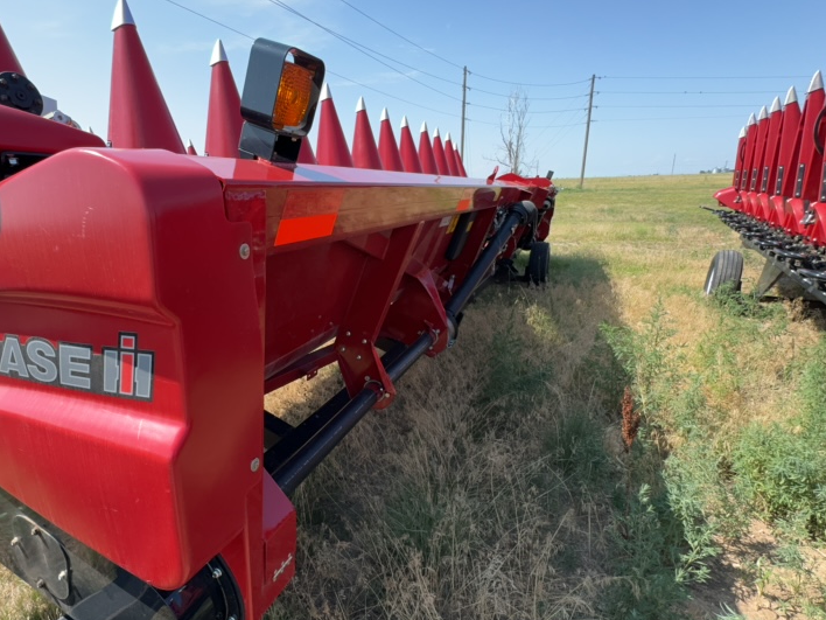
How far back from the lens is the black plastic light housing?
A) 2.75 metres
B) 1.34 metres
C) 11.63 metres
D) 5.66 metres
B)
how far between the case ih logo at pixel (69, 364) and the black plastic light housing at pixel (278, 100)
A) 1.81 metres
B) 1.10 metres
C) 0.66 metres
C)
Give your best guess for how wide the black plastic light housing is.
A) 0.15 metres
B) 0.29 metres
A)
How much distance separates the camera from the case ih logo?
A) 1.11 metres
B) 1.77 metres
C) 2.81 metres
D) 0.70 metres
A)
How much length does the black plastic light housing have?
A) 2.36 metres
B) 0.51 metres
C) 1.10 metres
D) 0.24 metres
D)
